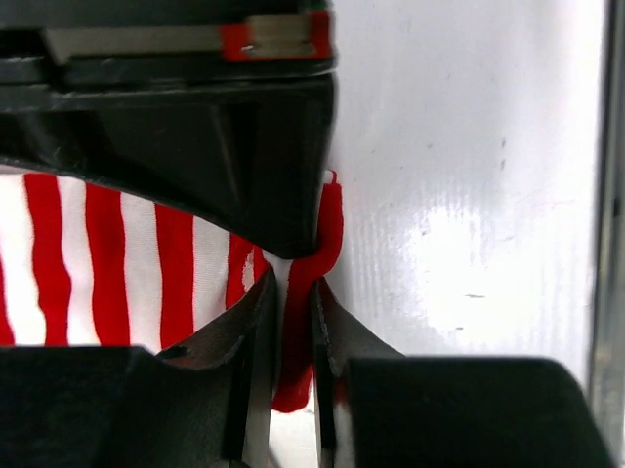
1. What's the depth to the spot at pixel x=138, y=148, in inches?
Around 3.7 inches.
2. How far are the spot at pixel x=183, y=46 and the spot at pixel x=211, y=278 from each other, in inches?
Around 4.2 inches.
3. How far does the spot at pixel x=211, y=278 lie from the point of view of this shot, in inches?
Around 6.2 inches.
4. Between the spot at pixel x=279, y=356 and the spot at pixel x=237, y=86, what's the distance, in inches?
Around 3.6 inches.
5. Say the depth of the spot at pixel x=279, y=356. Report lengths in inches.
Around 5.1 inches.
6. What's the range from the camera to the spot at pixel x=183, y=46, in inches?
Around 2.5 inches.
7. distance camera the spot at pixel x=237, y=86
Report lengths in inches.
Around 2.7 inches.
